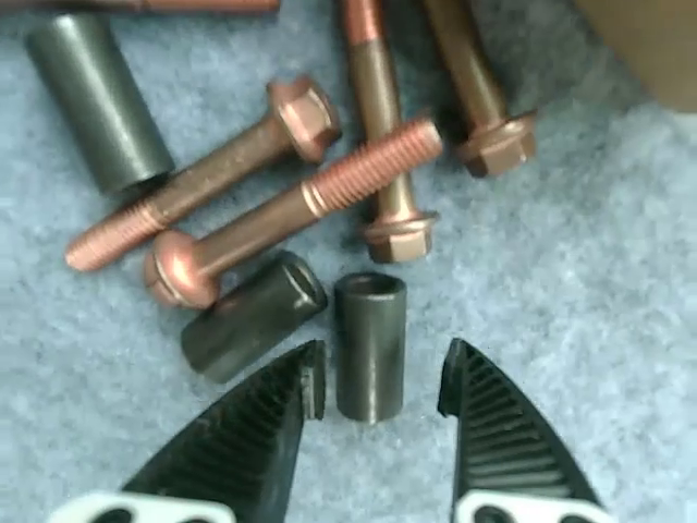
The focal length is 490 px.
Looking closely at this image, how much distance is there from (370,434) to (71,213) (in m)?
0.099

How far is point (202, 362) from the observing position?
11.9cm

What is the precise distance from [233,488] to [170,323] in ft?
0.211

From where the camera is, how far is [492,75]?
106 mm

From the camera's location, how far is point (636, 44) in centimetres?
10.1

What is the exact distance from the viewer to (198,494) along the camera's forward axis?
3.05 inches

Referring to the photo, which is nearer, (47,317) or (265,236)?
(265,236)

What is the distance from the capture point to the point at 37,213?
0.124 metres

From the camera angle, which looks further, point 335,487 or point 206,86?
point 335,487

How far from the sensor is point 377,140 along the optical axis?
0.102 m

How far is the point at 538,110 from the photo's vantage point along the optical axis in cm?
11.7

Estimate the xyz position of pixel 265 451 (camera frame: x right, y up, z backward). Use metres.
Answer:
(-0.017, -0.034, -0.088)

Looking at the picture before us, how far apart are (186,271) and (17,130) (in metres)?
0.054

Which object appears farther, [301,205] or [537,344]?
[537,344]

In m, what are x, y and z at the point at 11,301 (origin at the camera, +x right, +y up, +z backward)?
(-0.093, -0.010, -0.130)

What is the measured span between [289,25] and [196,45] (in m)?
0.022

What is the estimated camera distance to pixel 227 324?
11.7 centimetres

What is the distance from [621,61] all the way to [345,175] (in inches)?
2.74

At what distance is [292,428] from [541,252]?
0.075 metres

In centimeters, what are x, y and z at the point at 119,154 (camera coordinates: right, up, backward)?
(-5.2, 2.3, -10.5)

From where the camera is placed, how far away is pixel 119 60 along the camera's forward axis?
105 millimetres
